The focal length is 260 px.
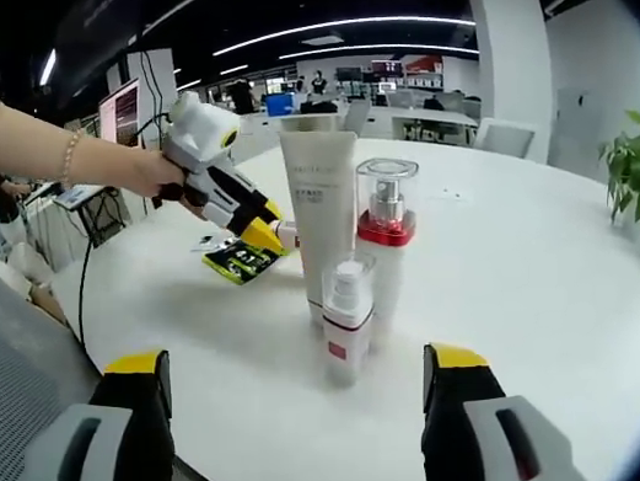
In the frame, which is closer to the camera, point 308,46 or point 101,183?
point 101,183

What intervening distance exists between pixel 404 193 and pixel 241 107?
4550 millimetres

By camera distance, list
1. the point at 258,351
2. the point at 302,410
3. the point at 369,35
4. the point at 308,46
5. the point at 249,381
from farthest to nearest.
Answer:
the point at 308,46, the point at 369,35, the point at 258,351, the point at 249,381, the point at 302,410

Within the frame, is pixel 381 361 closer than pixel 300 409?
No

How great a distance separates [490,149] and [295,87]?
529.2 centimetres

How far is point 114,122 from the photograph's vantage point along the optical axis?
0.560m

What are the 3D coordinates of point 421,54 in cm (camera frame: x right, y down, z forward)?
(239.0, -409.0, 438.6)

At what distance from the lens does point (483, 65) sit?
79.02 inches

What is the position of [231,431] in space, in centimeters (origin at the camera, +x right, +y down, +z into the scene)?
(-6.9, 15.9, 16.4)

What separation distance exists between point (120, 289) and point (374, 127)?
227.7 centimetres

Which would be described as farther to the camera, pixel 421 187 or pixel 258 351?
pixel 421 187

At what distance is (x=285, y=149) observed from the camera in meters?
0.187

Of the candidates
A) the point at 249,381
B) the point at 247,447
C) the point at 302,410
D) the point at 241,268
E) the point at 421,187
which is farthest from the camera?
the point at 421,187

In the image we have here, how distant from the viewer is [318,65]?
489.4 cm

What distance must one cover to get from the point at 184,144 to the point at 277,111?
2.835 meters

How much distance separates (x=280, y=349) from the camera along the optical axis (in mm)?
241

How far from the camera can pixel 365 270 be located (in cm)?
14.9

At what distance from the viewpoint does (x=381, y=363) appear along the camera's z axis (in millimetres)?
219

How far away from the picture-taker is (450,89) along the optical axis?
4.586 m

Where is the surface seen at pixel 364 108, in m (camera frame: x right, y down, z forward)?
(0.406, -1.140, 2.043)

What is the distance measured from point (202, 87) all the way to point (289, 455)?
632.0cm

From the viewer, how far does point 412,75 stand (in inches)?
184.16

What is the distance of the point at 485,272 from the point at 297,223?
0.273m
